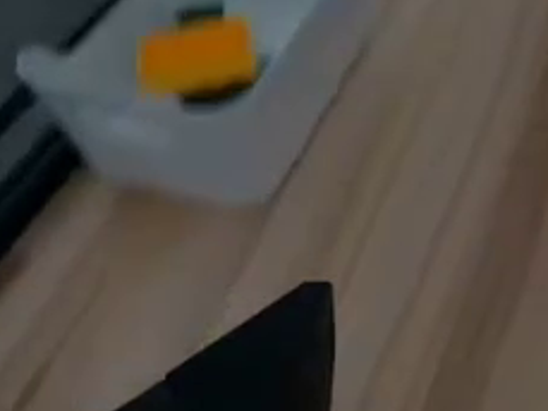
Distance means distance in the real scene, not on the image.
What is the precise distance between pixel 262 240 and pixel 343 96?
4.64 inches

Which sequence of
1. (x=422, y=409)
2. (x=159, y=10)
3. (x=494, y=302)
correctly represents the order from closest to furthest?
(x=422, y=409) → (x=494, y=302) → (x=159, y=10)

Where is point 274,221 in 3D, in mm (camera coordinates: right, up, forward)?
(2, -8, 436)

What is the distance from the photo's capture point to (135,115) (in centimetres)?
40.4

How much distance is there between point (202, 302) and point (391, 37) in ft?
0.751

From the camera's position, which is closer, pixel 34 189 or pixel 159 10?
pixel 34 189

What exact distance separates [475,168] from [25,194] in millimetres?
254

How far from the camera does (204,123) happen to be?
1.269ft

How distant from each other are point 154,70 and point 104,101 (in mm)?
53

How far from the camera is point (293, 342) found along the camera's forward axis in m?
0.085

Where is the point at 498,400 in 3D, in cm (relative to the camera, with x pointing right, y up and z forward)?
(10.1, -8.8, 34.0)

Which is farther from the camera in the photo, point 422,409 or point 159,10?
point 159,10

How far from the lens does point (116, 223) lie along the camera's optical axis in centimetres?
45.9

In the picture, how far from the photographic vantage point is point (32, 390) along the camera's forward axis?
1.308ft

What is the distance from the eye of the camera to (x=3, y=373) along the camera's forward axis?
1.341 feet

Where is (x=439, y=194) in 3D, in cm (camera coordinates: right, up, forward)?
(9.2, 0.6, 42.4)

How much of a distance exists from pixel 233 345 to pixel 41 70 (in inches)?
14.64

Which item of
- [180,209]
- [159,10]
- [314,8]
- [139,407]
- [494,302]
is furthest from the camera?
[159,10]

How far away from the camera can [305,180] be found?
450 mm

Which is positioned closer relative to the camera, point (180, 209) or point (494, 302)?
point (494, 302)

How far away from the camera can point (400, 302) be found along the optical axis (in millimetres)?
385

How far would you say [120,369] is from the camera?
395mm

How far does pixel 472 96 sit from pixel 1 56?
184.0 cm
